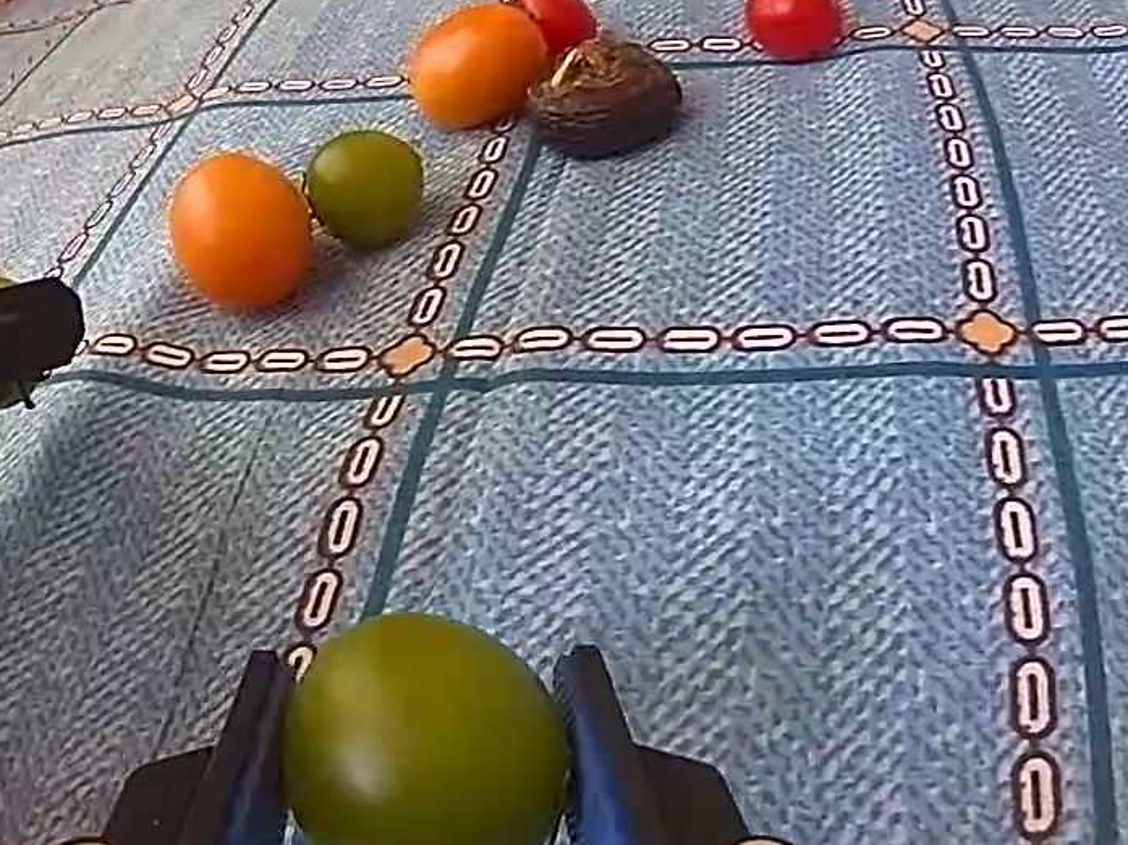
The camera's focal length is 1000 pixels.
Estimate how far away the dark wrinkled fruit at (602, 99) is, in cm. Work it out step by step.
True size ≈ 3.2 cm
Edge pixels: (561, 58), (648, 145)
Size in pixels = sqrt((648 - 561)^2 + (145 - 58)^2) = 123 px
Depth = focal length * true size / size in pixels = 1000 * 3.2 / 123 = 26.0 cm
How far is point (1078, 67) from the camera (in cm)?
22.8
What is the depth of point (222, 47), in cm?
36.4
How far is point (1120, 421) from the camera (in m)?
0.154
